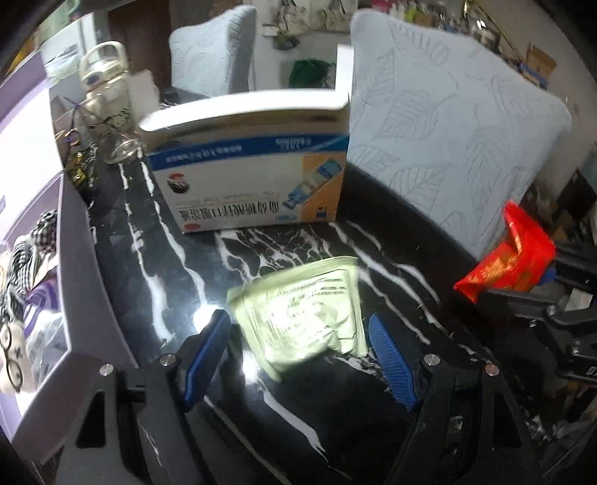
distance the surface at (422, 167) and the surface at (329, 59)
roughly 1946 mm
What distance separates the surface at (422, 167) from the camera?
roughly 335 mm
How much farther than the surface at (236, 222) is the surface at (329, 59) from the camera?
roughly 1329 mm
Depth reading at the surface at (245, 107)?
roughly 93 mm
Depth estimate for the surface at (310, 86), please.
roughly 1538 mm
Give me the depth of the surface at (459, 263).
roughly 150 mm
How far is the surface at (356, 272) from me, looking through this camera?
roughly 145 mm
